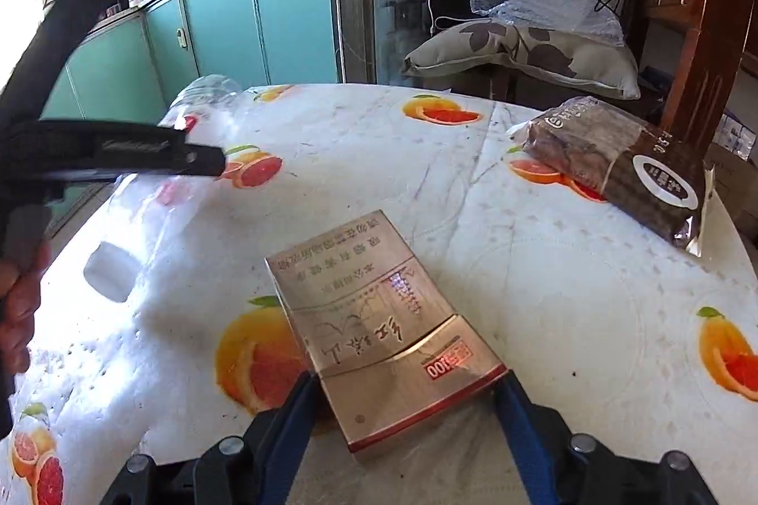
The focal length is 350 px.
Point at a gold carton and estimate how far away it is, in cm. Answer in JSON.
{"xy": [393, 356], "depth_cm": 11.0}
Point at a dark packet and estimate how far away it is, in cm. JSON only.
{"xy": [651, 176], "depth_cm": 16.9}
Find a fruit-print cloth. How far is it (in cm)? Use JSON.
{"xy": [586, 302], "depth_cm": 14.8}
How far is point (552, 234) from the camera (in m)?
0.18
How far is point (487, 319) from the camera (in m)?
0.14
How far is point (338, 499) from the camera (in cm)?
9.9
